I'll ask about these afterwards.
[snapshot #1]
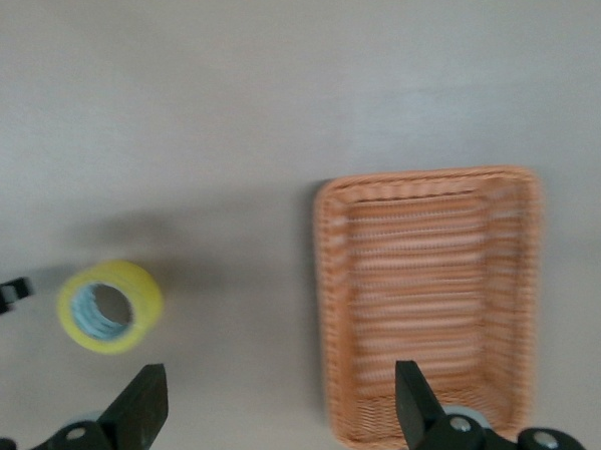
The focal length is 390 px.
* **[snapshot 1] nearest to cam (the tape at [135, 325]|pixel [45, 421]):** tape at [135, 325]
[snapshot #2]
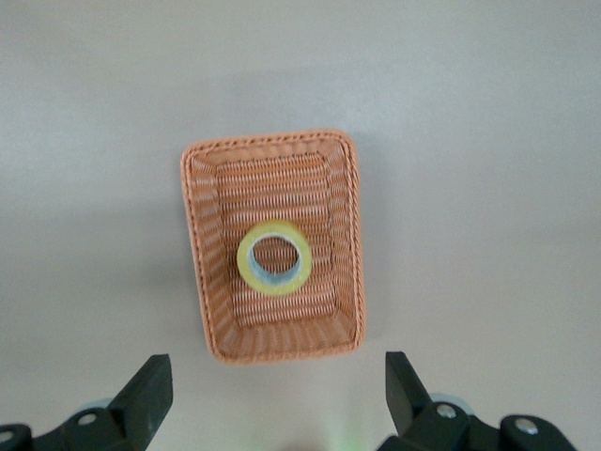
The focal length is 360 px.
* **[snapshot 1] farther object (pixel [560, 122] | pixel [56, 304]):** pixel [56, 304]
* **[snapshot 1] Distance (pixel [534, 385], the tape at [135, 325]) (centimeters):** 53
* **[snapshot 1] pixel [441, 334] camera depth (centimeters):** 51
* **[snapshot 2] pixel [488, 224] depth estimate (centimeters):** 59
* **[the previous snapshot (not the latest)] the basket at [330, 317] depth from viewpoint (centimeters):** 46
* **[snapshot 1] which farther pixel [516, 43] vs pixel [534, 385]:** pixel [534, 385]
